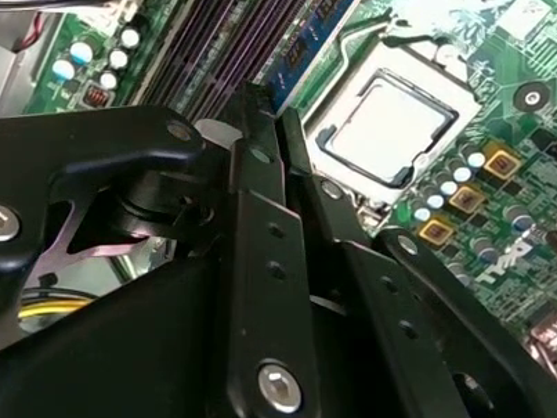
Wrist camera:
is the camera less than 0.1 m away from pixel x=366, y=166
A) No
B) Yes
A)
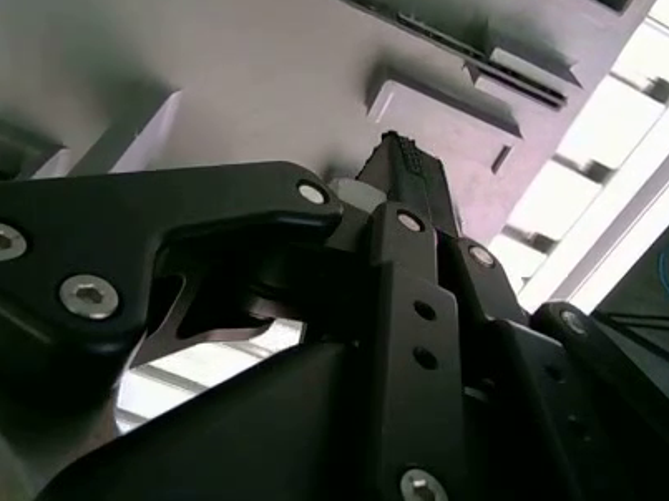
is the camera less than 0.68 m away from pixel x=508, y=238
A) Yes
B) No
A)
